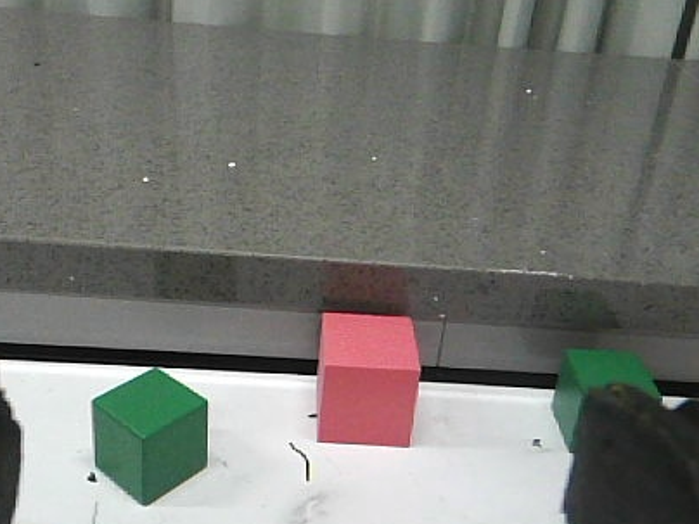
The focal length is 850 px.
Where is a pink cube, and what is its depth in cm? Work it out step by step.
Location: (367, 351)
Opposite edges: (365, 444), (372, 316)
Size in the image = √((372 − 365)² + (444 − 316)²) = 128 px
Real size ≈ 8.1 cm
Depth = focal length × real size / size in the image = 850 × 8.1 / 128 = 53.8 cm
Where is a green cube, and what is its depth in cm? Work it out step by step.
Location: (147, 421)
Opposite edges: (98, 466), (203, 399)
Size in the image = √((203 − 98)² + (466 − 399)²) = 125 px
Real size ≈ 7.4 cm
Depth = focal length × real size / size in the image = 850 × 7.4 / 125 = 50.3 cm
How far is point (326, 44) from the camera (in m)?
1.074
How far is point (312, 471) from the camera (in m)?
0.516
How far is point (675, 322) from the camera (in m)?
0.580
